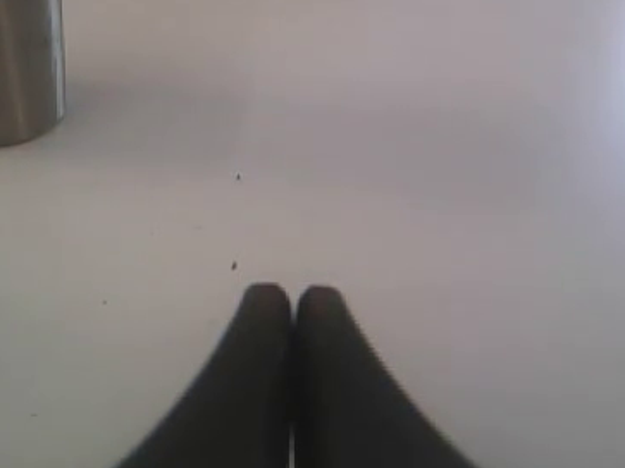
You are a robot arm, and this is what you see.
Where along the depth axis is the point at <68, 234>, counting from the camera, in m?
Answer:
0.364 m
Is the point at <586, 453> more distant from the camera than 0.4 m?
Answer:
no
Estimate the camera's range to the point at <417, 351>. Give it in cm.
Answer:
32.7 cm
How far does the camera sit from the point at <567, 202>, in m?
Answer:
0.399 m
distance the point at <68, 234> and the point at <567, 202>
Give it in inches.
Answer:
8.9 in
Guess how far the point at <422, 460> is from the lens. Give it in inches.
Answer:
3.1 in
